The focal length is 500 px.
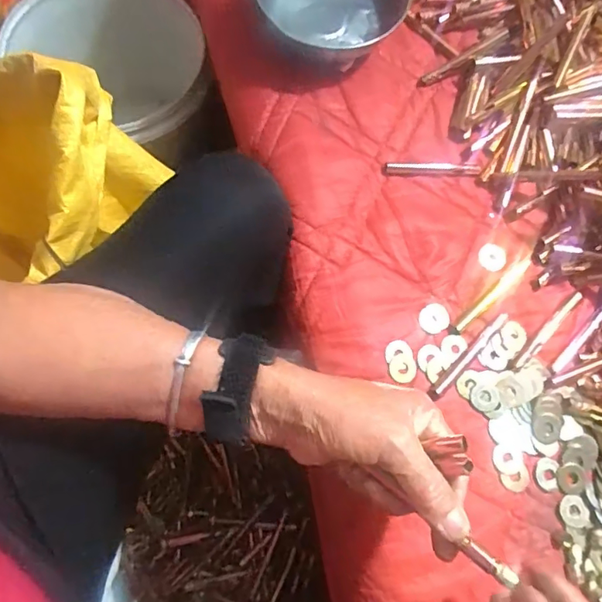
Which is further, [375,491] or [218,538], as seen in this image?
[218,538]

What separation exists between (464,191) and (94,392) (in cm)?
33.7

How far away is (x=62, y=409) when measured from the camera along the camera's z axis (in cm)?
32.3

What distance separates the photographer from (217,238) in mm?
407

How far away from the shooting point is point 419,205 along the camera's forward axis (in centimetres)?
43.4

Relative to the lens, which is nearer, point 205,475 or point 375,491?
point 375,491

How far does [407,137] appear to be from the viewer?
1.483 feet

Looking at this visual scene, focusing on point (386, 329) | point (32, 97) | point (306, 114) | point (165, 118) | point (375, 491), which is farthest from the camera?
point (165, 118)

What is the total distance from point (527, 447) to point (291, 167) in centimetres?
28.8

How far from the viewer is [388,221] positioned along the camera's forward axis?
42.7 centimetres

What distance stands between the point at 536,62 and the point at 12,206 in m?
0.609

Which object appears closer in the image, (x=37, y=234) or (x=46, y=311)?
(x=46, y=311)

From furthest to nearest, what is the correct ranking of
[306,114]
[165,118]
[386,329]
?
[165,118] → [306,114] → [386,329]

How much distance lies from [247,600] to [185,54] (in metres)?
0.802

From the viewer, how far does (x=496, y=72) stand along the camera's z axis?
45.2cm

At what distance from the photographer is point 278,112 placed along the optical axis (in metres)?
0.443

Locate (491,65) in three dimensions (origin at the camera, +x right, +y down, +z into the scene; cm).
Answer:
(18.1, -22.4, 44.8)

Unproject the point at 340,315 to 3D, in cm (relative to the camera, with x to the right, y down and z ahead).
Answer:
(3.2, 1.0, 39.9)

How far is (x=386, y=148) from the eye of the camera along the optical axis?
449 millimetres

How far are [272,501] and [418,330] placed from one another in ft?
1.217

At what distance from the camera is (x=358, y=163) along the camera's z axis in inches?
17.37

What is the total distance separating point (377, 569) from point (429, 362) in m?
0.147

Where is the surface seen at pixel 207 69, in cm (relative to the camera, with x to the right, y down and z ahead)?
(-11.4, -28.7, 60.0)
